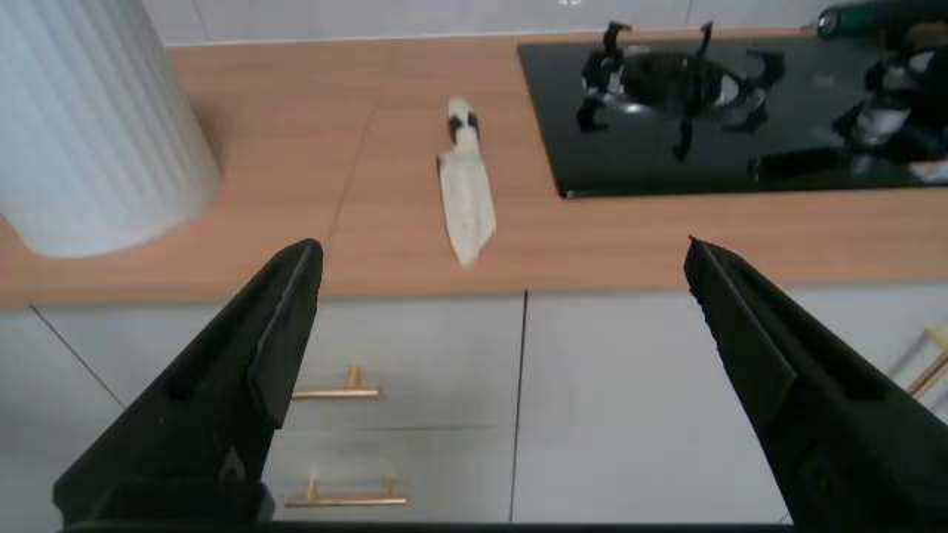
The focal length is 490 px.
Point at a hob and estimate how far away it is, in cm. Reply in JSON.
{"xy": [696, 89], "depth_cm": 55.9}
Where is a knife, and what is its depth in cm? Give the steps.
Location: (462, 176)
Edge pixels: (440, 186), (488, 177)
Apparent size = √((488 - 440)² + (186 - 177)²) = 49 px
Actual size ≈ 4.3 cm
Depth = focal length · actual size / apparent size = 490 · 4.3 / 49 = 43.0 cm
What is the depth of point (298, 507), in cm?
63.4
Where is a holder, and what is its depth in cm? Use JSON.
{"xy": [89, 133], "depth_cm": 32.7}
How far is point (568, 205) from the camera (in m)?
0.42
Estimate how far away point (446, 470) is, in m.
0.61
